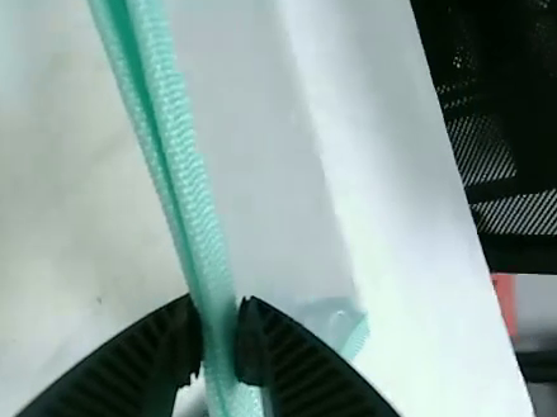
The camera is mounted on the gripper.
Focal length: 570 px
Operator: How much distance separates the camera from point x=426, y=133? Use millimeters. No need to be exact. Just the number.
Robot: 387
Operator: How much distance separates the camera from point x=325, y=19? Use millimeters. No need to be exact. Just the number.
Robot: 312
Operator: How much distance separates the camera from the pouch near x=160, y=121? Use millimeters. No need to be exact. Just the number.
Robot: 118
Operator: How much distance separates the camera from point x=111, y=157? Use millimeters. No need to be exact. Just the number.
Robot: 187
Operator: How much distance separates the camera from point x=122, y=237? Use millimeters. No need to be exact. Just the number.
Robot: 186
Operator: How much distance separates the camera from point x=121, y=356? Use millimeters. No need to be exact. Just the number.
Robot: 105
